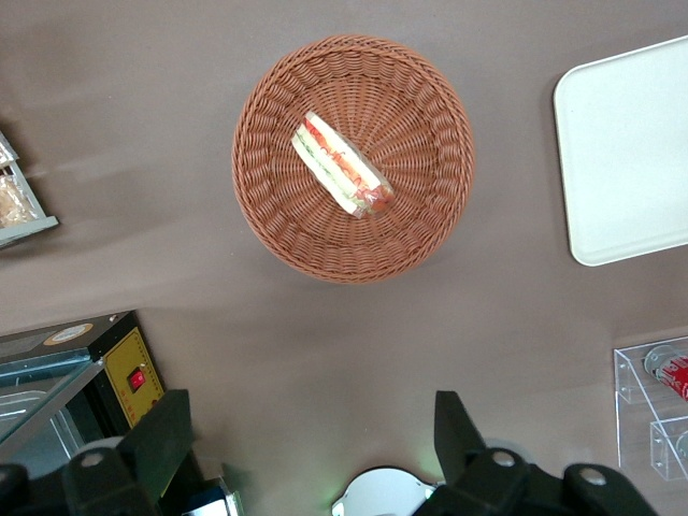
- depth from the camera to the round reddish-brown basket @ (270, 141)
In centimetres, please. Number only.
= 53.4
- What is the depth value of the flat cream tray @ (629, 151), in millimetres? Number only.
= 543
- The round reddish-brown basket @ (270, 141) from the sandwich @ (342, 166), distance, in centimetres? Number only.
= 13.0
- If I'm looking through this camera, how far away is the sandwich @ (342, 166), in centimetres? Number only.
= 45.8
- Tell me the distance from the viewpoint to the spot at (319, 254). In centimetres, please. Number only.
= 56.2
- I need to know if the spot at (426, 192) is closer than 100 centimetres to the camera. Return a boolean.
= True
